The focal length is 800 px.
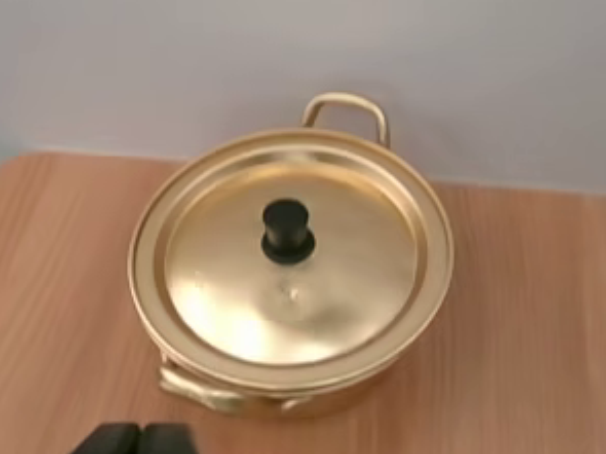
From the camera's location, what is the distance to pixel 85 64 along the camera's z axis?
51.8 centimetres

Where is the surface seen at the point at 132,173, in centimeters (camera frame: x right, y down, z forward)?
(-12.0, -3.7, 55.4)

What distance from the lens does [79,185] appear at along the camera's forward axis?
1.807ft

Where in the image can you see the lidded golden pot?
(292, 266)

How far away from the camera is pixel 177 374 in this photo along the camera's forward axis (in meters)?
0.396

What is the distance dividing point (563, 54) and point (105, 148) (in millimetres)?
320

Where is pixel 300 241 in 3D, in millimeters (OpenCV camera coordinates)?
(-2, 7, 404)

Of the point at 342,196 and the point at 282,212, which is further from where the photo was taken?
the point at 342,196

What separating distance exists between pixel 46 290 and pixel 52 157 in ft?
0.385

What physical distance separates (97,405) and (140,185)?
0.542 feet

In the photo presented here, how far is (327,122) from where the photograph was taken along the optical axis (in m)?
0.529

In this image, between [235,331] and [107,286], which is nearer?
[235,331]

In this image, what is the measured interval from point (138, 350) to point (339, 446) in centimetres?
13.2

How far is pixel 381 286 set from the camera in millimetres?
399

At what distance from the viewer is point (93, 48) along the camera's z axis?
19.88 inches

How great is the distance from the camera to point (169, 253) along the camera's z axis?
0.422 metres

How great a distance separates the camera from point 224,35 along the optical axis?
0.481m

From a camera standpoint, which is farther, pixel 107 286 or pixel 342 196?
pixel 107 286
